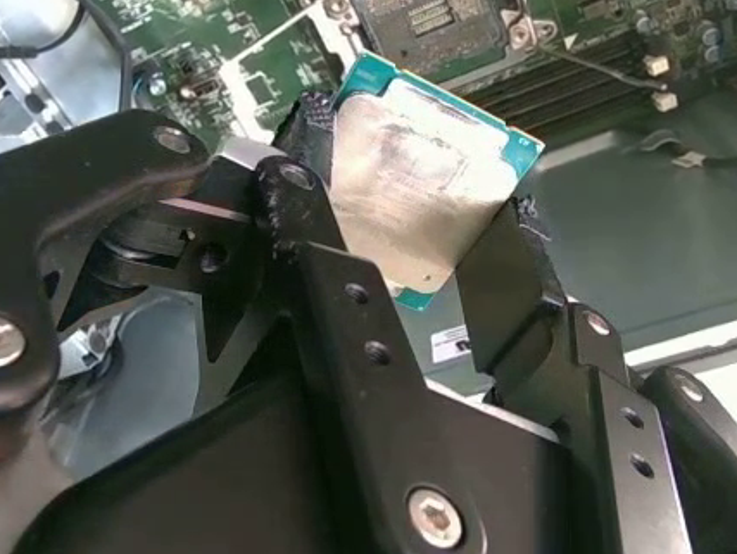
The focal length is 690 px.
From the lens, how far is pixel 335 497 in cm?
6.7

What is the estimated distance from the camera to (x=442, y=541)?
0.062m

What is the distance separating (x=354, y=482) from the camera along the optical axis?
0.065 m

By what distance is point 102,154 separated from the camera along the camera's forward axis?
9.0 cm

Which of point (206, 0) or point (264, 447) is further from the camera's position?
point (206, 0)

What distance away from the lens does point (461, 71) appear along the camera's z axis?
320mm

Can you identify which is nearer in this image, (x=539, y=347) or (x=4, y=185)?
(x=4, y=185)

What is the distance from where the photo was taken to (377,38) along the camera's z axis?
1.011 feet

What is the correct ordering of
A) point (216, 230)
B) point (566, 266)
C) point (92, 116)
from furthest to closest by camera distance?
point (92, 116), point (566, 266), point (216, 230)

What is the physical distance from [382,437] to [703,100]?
1.046 ft

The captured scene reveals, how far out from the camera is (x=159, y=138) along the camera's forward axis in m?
0.099

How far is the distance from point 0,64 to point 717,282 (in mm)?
335

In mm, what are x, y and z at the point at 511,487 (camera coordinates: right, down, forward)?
(16, 24, 81)

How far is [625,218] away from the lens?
29.7 centimetres

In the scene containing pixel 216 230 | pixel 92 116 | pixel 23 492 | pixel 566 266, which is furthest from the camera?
pixel 92 116

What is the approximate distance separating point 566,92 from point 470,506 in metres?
0.294

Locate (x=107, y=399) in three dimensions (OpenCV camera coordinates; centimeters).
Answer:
(-13.3, 6.2, 35.4)

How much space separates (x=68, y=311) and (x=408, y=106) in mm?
75

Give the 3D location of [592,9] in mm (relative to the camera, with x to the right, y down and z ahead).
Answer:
(100, -119, 297)

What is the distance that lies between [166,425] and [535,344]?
0.234 meters

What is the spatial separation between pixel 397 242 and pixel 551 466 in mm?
76

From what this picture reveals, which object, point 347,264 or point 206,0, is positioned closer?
point 347,264

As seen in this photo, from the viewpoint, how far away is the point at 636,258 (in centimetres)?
27.6
